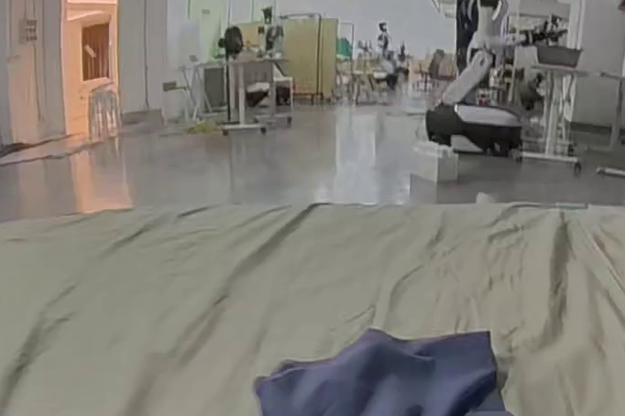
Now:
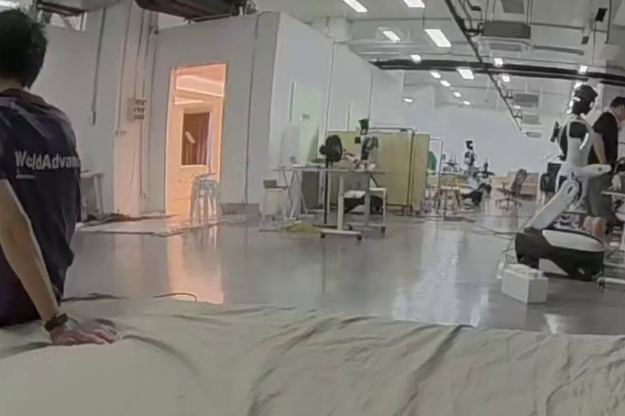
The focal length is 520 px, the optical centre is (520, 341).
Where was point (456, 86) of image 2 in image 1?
out of view
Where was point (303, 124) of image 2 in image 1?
[203, 20]
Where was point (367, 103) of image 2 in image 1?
out of view
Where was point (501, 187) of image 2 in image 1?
[419, 69]
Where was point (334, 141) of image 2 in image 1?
[234, 33]
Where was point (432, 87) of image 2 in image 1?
out of view
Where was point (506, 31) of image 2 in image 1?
out of view
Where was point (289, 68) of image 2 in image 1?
out of view
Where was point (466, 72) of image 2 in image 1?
out of view
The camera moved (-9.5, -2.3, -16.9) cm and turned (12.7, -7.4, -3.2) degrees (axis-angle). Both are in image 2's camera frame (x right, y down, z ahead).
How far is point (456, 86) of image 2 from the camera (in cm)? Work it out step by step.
Match in image 1: out of view, so can't triangulate
Depth ≈ 664.0 cm
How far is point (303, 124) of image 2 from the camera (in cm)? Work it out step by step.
Match in image 1: (203, 20)
Lens distortion: too large to triangulate
Depth ≈ 665.7 cm
